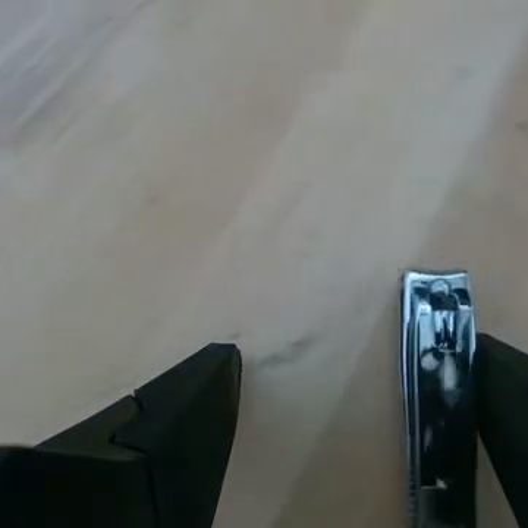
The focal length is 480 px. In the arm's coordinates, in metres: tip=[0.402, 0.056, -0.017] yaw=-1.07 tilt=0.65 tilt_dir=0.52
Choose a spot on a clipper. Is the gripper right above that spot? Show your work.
Clipper: pixel (436, 385)
Going straight down, the gripper lands at: (351, 352)
Gap right in the picture ≈ 0.017 m
Gap up in the picture ≈ -0.008 m
Picture right, in the arm's axes = (cos(yaw), sin(yaw)) = (cos(-1.07), sin(-1.07)) = (0.480, -0.877)
Picture up, in the arm's axes = (-sin(yaw), cos(yaw)) = (0.877, 0.480)
Move = gap right × picture right + gap up × picture up = 0.017 × (0.480, -0.877) + (-0.008) × (0.877, 0.480) = (0.001, -0.019) m
New position = tip + move = (0.402, 0.056) + (0.001, -0.019) = (0.403, 0.037) m
Distance to move = √(0.001² + (-0.019)²) = 0.019 m
Lined up (within 0.02 m)? 0.019 < 0.02, so yes
